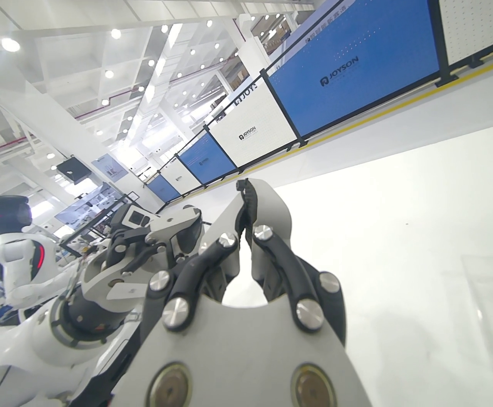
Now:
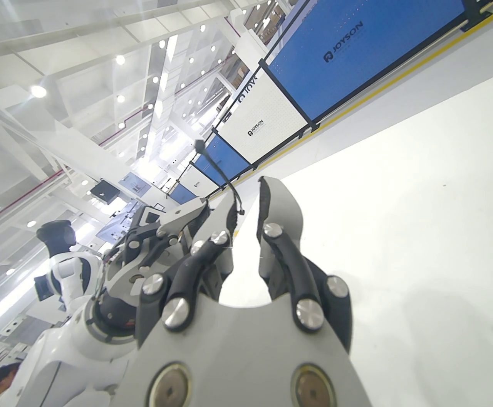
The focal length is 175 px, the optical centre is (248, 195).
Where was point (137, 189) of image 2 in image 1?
[111, 173]
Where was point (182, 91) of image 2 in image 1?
[178, 80]
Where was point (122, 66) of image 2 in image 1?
[117, 40]
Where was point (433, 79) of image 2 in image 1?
[409, 121]
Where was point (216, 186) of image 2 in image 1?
[199, 184]
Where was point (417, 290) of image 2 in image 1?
[378, 315]
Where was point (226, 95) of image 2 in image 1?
[222, 94]
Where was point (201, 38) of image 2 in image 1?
[206, 33]
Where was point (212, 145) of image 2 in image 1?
[201, 141]
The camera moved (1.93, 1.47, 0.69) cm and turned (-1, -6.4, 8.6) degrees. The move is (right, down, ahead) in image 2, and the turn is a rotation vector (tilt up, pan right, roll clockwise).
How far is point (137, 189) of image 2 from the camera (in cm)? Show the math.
In image 1: (111, 173)
Lens distortion: small
Without the rotation = (111, 173) rotated by (1, 6.4, -8.6) degrees = (138, 190)
Parallax in x = 138 − 137 = 1 px, too small to triangulate
Depth by eye ≈ 501.7 cm
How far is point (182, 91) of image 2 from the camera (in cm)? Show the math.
In image 1: (178, 80)
Lens distortion: small
Without the rotation = (178, 80) rotated by (1, 6.4, -8.6) degrees = (183, 91)
Parallax in x = 183 − 182 = 1 px, too small to triangulate
Depth by eye ≈ 693.8 cm
